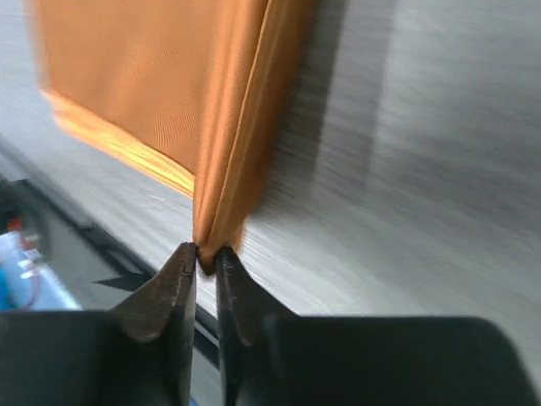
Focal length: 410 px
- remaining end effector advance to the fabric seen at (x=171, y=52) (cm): 8
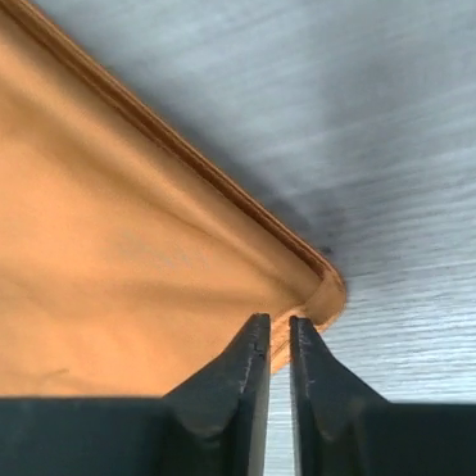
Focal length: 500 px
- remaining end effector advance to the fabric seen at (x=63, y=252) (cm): 5
